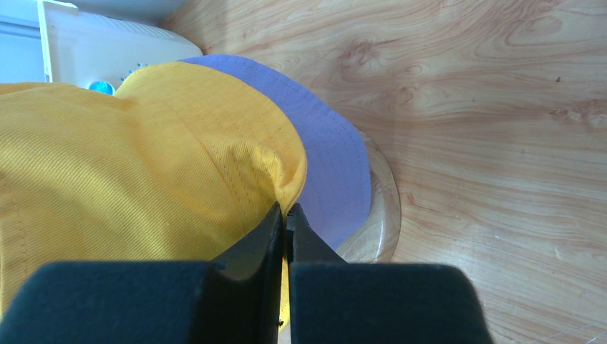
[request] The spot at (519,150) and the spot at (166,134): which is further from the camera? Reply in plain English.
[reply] Of the two, the spot at (519,150) and the spot at (166,134), the farther is the spot at (519,150).
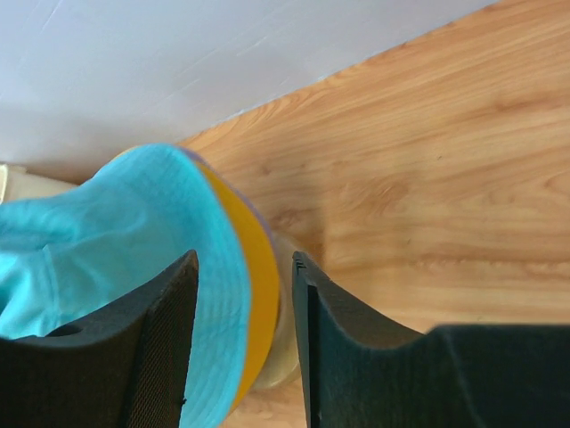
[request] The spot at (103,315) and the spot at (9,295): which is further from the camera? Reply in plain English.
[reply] Of the two, the spot at (103,315) and the spot at (9,295), the farther is the spot at (9,295).
